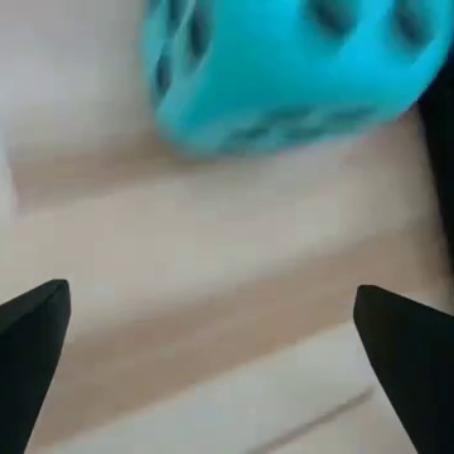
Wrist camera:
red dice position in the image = Can't see any red dice.
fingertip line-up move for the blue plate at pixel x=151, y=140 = Blue plate not found.
gripper tip distance to the teal dotted dice at pixel x=302, y=63 = 0.06 metres.
